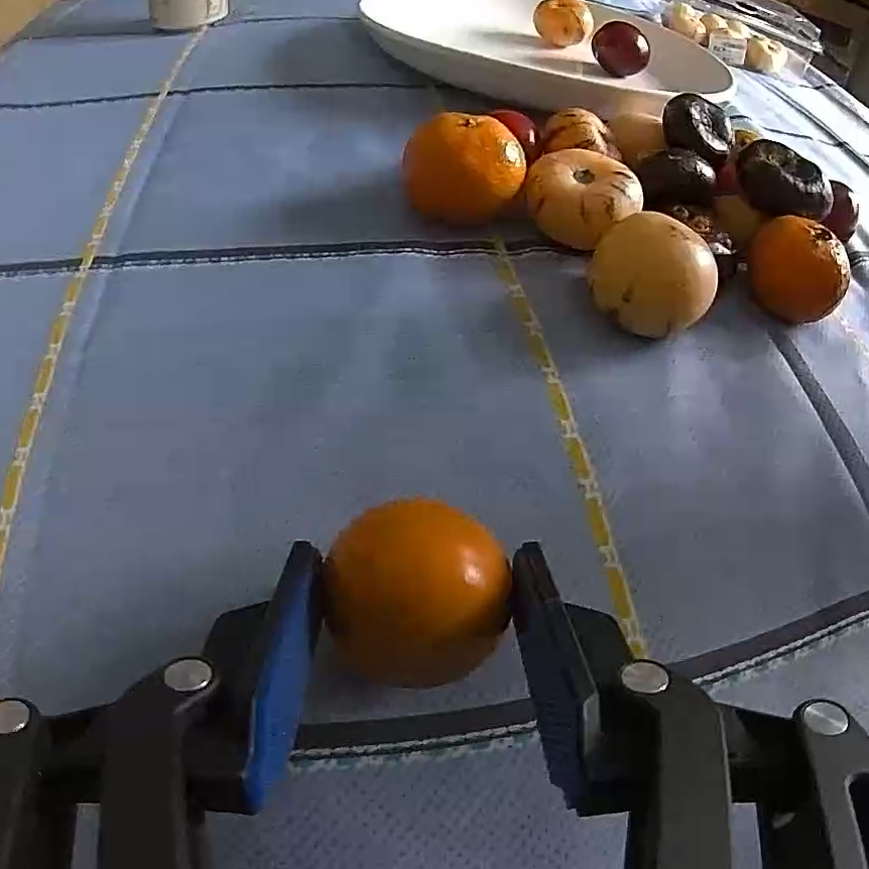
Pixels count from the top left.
In this photo, the way the smooth orange fruit at column 798, row 268 must go, left or right, to reach the large orange fruit at column 417, row 578 is left.
direction to move the smooth orange fruit at column 798, row 268 to reach the white plate at column 468, row 36, left or right: left
the white plate at column 468, row 36 is the destination; in depth from the camera, the smooth orange fruit at column 798, row 268 goes farther
Pushing the large orange fruit at column 417, row 578 to the smooth orange fruit at column 798, row 268 moves it, in depth from the camera, farther
The large orange fruit at column 417, row 578 is the target; the vertical direction the smooth orange fruit at column 798, row 268 needs to travel in the image is down.
